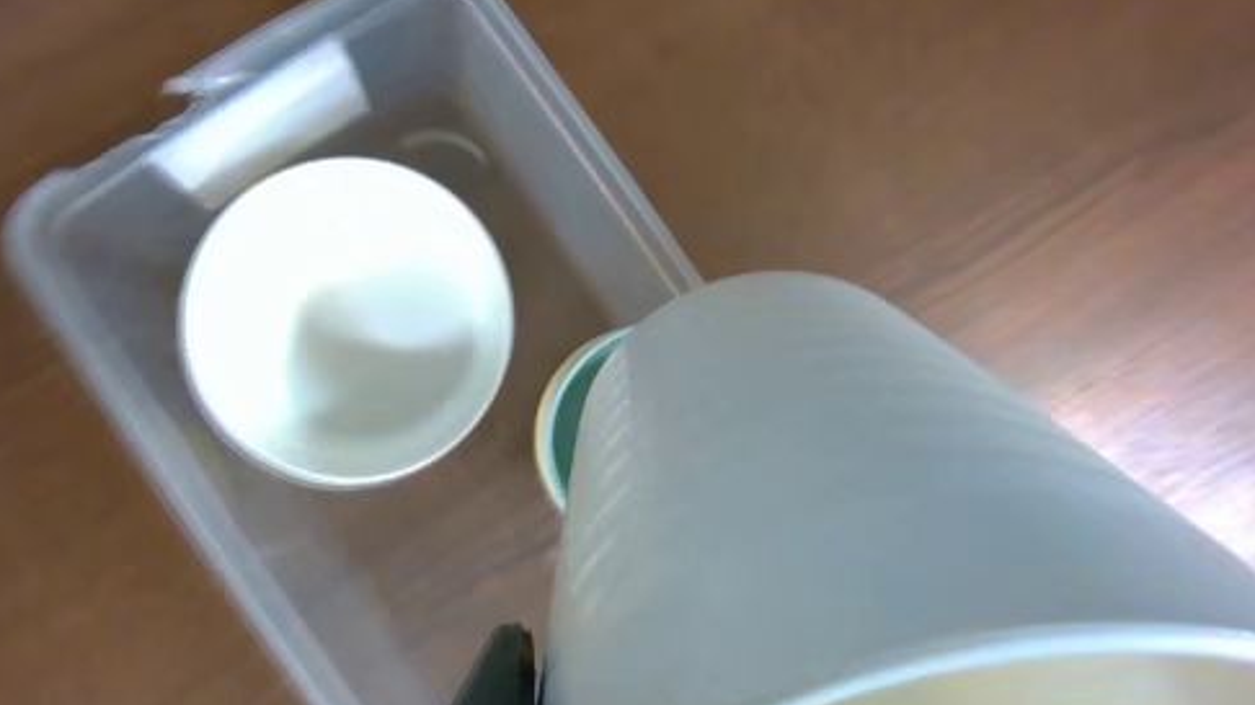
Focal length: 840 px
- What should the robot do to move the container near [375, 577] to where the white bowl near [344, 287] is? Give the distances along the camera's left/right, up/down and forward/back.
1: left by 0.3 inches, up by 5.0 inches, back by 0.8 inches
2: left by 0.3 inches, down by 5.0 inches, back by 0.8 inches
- 1
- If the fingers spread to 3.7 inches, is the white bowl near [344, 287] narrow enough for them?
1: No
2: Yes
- 1
